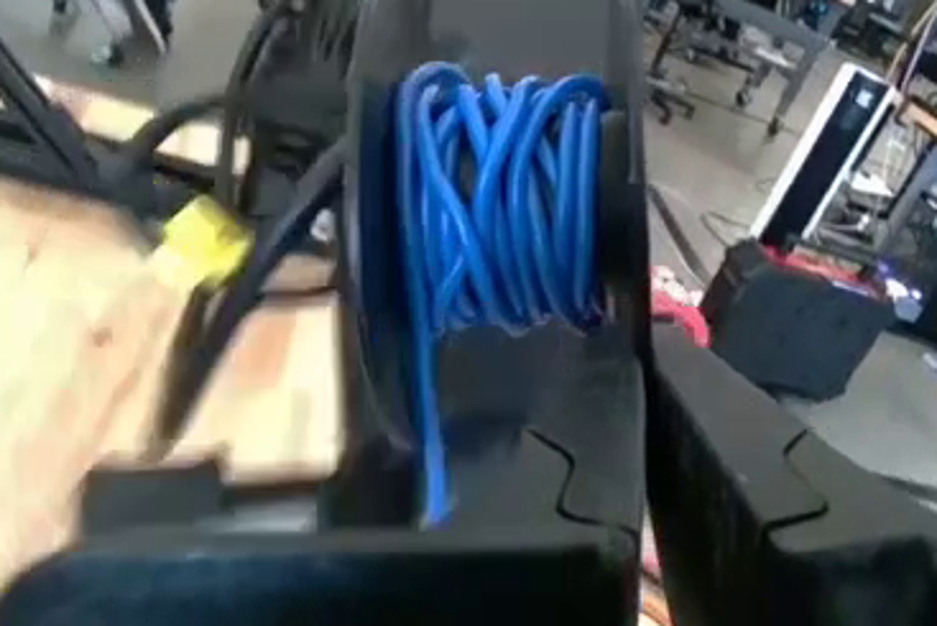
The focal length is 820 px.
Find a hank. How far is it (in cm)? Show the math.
Pixel: (499, 195)
Edges: (407, 291), (601, 291)
Apparent span = 601 - 407 = 194 px
Physical span: about 2.7 cm
Distance from the camera = focal length * physical span / apparent span = 820 * 2.7 / 194 = 11.4 cm
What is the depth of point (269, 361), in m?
0.547
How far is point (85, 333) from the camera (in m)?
0.503
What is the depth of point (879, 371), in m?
2.952
